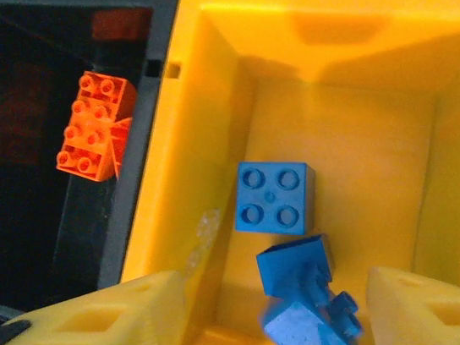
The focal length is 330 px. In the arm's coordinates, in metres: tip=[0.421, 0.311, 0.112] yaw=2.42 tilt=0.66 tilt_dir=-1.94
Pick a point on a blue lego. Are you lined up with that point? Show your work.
Blue lego: at (275, 190)
Spot straight below the gripper: (308, 258)
Error right in the picture ≈ -0.012 m
Error up in the picture ≈ 0.031 m
Picture right, in the arm's axes = (cos(yaw), sin(yaw)) = (cos(2.42), sin(2.42)) = (-0.751, 0.661)
Picture up, in the arm's axes = (-sin(yaw), cos(yaw)) = (-0.661, -0.751)
Move = error right × picture right + error up × picture up = -0.012 × (-0.751, 0.661) + 0.031 × (-0.661, -0.751) = (-0.011, -0.031) m
Target = tip + move = (0.421, 0.311) + (-0.011, -0.031) = (0.410, 0.280) m
Length of the move = √((-0.011)² + (-0.031)²) = 0.033 m
Lined up (within 0.02 m)? 0.033 ≥ 0.02, so no
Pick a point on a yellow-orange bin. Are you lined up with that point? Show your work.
Yellow-orange bin: at (395, 91)
Spot straight below the gripper: (308, 258)
Error right in the picture ≈ 0.045 m
Error up in the picture ≈ 0.082 m
Picture right, in the arm's axes = (cos(yaw), sin(yaw)) = (cos(2.42), sin(2.42)) = (-0.751, 0.661)
Picture up, in the arm's axes = (-sin(yaw), cos(yaw)) = (-0.661, -0.751)
Move = error right × picture right + error up × picture up = 0.045 × (-0.751, 0.661) + 0.082 × (-0.661, -0.751) = (-0.088, -0.032) m
Target = tip + move = (0.421, 0.311) + (-0.088, -0.032) = (0.333, 0.279) m
Length of the move = √((-0.088)² + (-0.032)²) = 0.094 m
Lined up (within 0.02 m)? 0.094 ≥ 0.02, so no
